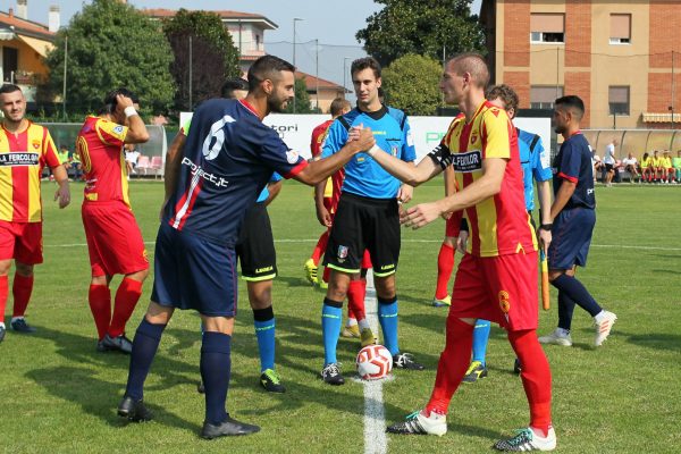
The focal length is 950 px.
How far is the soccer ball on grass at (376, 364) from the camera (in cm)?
681.6
